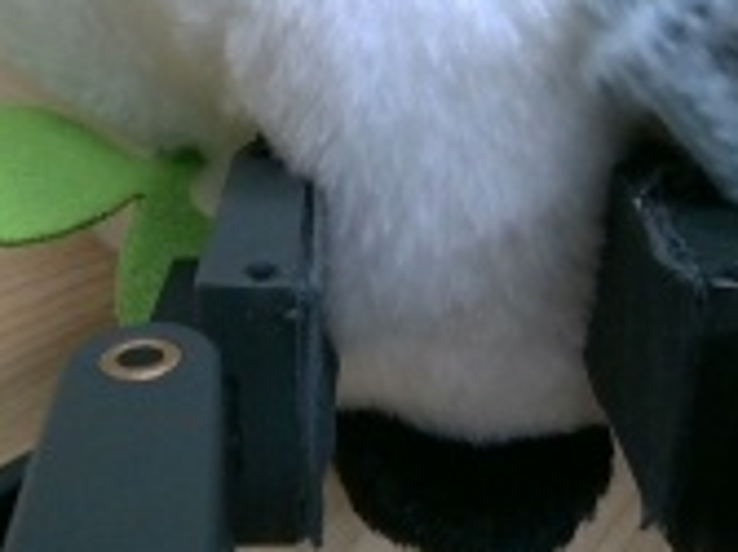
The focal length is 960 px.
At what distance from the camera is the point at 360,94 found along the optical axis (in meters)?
0.092

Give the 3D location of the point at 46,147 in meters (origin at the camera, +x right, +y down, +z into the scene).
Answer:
(-0.035, -0.014, 0.103)

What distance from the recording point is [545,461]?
12.2 cm

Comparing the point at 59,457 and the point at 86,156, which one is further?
the point at 86,156

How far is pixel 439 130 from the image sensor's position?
0.096 metres

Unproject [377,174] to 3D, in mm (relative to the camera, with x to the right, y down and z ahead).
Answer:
(1, -10, 90)

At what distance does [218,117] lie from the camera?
10.0cm

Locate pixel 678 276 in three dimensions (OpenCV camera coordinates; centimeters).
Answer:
(2.4, 0.0, 7.6)

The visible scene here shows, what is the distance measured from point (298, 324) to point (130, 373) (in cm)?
1.4

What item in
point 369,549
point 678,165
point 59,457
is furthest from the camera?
point 369,549

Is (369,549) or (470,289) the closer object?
(470,289)

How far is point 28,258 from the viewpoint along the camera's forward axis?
15.2cm

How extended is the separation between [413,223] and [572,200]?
0.015 m

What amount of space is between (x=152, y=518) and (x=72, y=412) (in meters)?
0.013

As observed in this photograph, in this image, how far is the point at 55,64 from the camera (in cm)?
10.5

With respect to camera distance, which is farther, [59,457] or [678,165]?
[678,165]

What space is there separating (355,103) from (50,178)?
3.6cm

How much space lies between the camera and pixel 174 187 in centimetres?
11.1

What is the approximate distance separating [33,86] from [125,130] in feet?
0.038

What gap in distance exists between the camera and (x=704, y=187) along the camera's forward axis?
0.297 feet

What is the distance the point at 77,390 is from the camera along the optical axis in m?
0.068

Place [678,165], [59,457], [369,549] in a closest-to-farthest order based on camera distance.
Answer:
[59,457], [678,165], [369,549]

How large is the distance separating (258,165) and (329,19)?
0.060 ft
